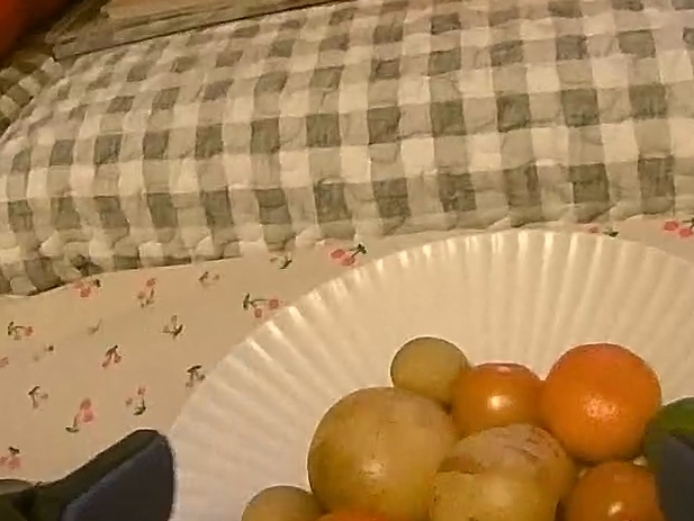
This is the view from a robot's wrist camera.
Down or up: in the picture, where is the white plate at 512,295 compared with the orange fruit at 600,396?
up
With an aperture of 7 centimeters, is the gripper wide enough for the orange fruit at 600,396?
yes
Move the orange fruit at 600,396, not the camera: which way, horizontally, gets it centred in the image?
left
